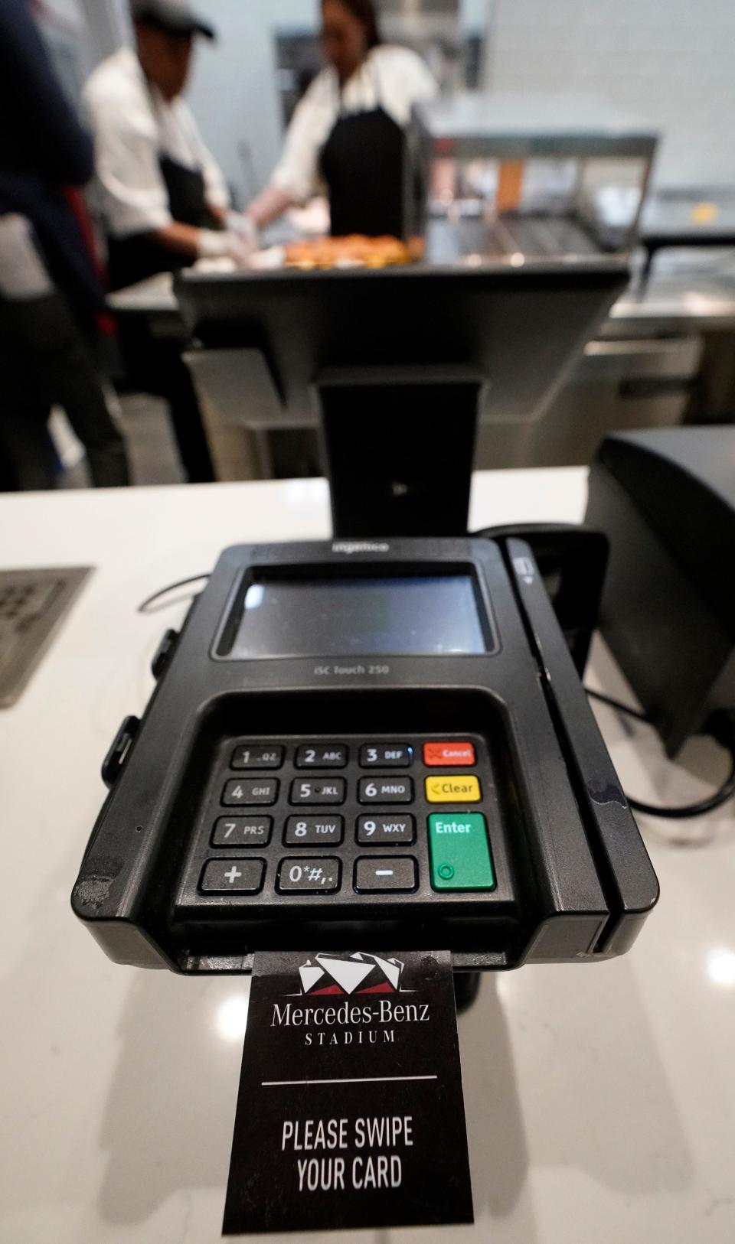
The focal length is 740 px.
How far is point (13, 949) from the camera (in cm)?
29.3
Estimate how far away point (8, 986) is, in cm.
28.2
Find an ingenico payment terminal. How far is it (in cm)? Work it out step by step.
Location: (367, 773)
Edge pixels: (112, 788), (605, 758)
Apparent size = sqrt((605 - 112)^2 + (788 - 758)^2) = 494 px
Physical size ≈ 16.9 cm
Distance = focal length * physical size / apparent size = 740 * 16.9 / 494 = 25.3 cm
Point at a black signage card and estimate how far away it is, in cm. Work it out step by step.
Location: (351, 1096)
Edge pixels: (335, 1228), (365, 954)
Apparent size = sqrt((365 - 335)^2 + (1228 - 954)^2) = 276 px
Physical size ≈ 7.8 cm
Distance = focal length * physical size / apparent size = 740 * 7.8 / 276 = 20.9 cm
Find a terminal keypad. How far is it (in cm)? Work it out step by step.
Location: (345, 824)
Edge pixels: (196, 834), (498, 811)
Apparent size = sqrt((498 - 196)^2 + (834 - 811)^2) = 303 px
Physical size ≈ 10.0 cm
Distance = focal length * physical size / apparent size = 740 * 10.0 / 303 = 24.4 cm
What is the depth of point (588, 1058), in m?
0.261
